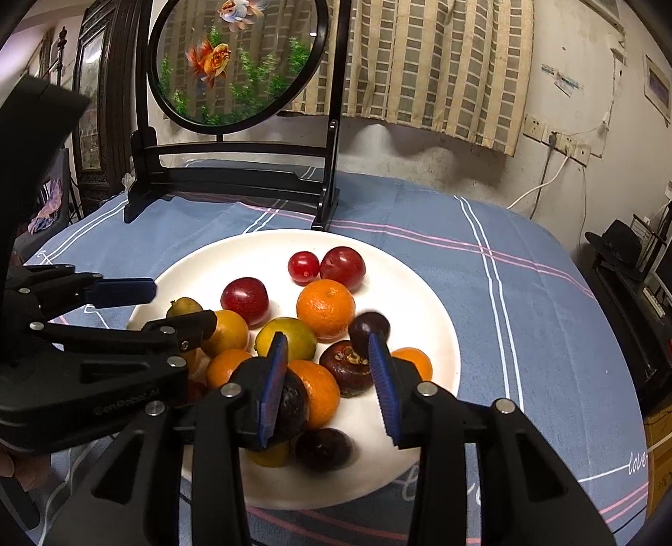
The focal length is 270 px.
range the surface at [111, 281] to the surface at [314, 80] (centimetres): 78.3
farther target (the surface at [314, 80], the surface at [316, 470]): surface at [314, 80]
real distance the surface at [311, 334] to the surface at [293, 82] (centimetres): 29.4
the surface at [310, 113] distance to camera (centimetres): 71.8
